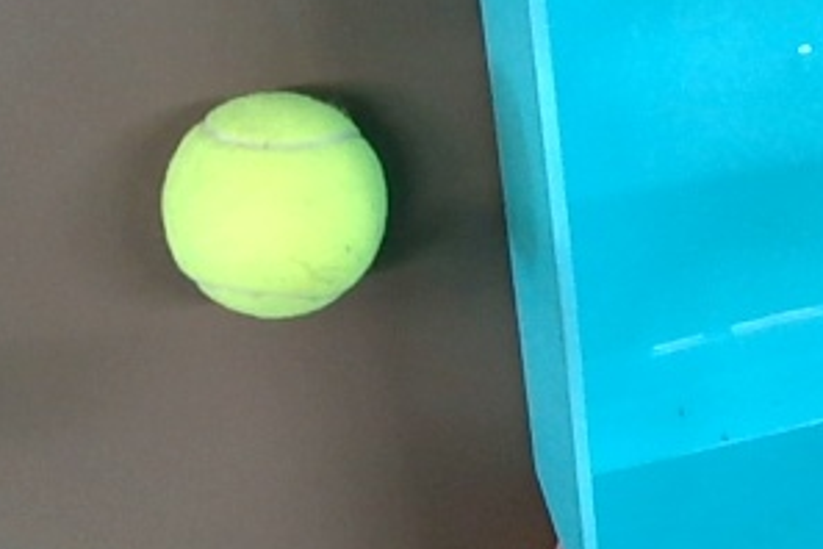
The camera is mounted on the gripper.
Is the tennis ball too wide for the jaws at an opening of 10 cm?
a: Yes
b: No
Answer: b
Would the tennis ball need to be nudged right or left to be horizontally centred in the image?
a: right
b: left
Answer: a
